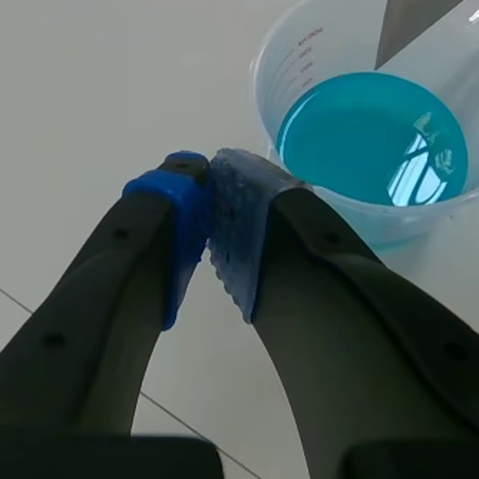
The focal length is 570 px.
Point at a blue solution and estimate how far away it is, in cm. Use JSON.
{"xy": [369, 136], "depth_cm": 25.7}
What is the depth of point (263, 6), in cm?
30.8
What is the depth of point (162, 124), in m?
0.291
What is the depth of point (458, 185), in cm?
22.9
